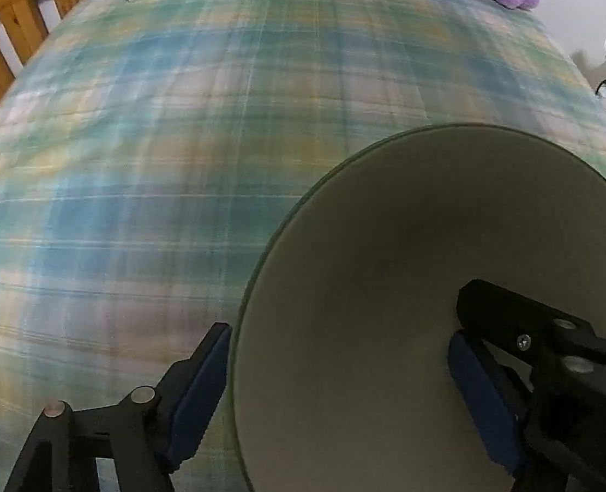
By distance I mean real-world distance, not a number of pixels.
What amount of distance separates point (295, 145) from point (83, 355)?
6.84 inches

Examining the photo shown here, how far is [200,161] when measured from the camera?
19.2 centimetres

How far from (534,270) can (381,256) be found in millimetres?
56

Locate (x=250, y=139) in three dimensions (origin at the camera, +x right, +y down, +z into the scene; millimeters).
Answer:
(-34, -66, 200)

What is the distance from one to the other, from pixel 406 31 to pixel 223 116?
0.204 meters

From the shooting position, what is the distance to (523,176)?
0.261 feet

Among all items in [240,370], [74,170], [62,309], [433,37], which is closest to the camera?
[240,370]

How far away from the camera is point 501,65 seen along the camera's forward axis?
0.871 ft

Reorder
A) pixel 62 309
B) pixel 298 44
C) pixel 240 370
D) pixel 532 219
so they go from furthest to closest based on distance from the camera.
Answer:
pixel 298 44 > pixel 62 309 > pixel 532 219 > pixel 240 370

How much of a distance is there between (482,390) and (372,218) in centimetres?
5.5

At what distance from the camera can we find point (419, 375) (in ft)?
0.322

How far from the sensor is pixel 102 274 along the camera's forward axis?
0.161 metres

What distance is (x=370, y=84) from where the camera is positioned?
228 millimetres

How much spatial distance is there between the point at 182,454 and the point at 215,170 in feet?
0.512

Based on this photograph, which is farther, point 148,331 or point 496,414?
point 148,331

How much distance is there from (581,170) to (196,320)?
16.8 centimetres

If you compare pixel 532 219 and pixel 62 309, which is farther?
pixel 62 309

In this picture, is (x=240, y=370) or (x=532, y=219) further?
(x=532, y=219)

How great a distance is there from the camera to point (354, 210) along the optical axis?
80mm

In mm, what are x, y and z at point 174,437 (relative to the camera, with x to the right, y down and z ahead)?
(-31, 45, 66)

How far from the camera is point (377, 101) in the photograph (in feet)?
0.726

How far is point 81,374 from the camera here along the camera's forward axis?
5.50 inches

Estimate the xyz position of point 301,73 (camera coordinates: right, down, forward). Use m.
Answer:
(-0.004, -0.129, 0.228)
